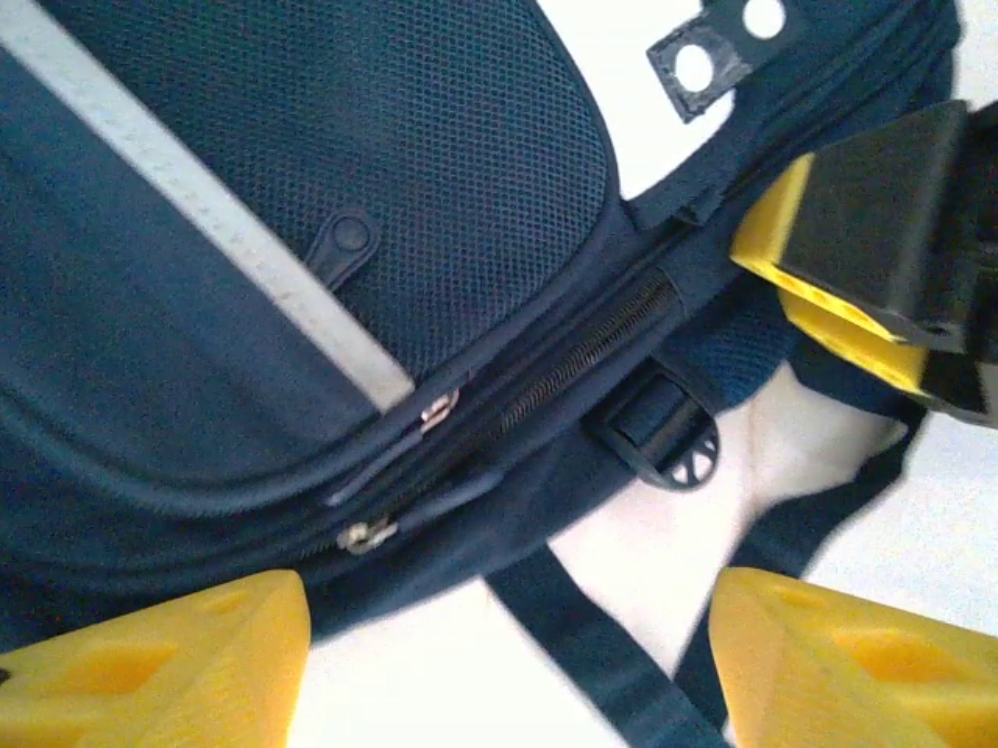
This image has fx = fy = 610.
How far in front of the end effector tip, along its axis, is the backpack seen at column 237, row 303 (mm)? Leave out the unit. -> 47
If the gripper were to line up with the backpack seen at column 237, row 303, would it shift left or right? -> left
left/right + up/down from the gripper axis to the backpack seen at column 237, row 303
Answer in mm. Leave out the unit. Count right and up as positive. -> (-55, 30)
